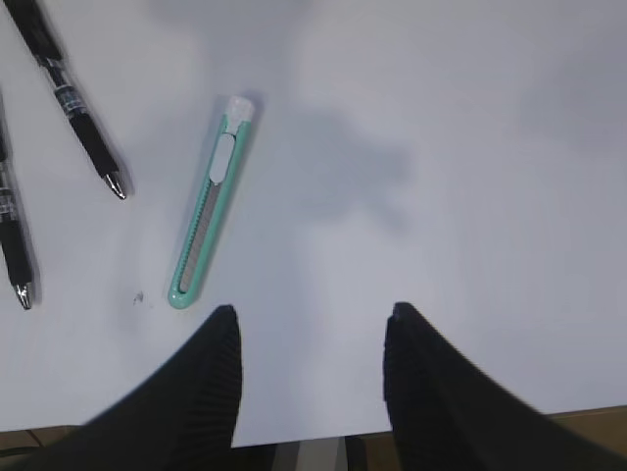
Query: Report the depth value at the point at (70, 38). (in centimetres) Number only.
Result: 28.9
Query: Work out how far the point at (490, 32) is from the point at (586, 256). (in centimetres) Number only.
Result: 13.7
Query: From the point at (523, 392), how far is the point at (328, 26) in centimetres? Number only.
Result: 23.8
